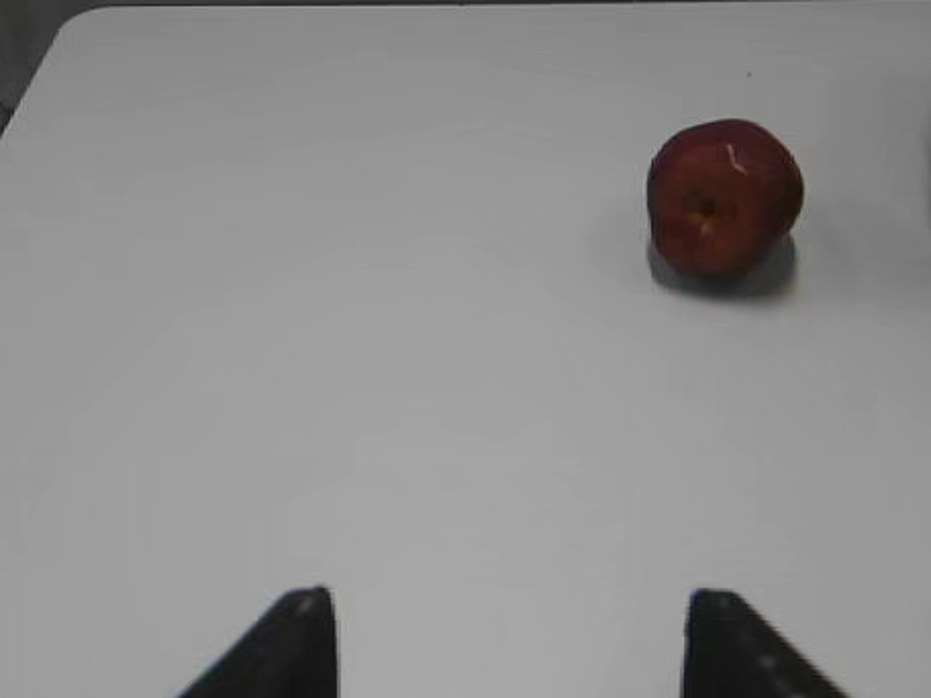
Is the width of the red apple above 5 cm?
A) Yes
B) No
A
Report the depth value at the red apple.
A) 45.8 cm
B) 30.9 cm
A
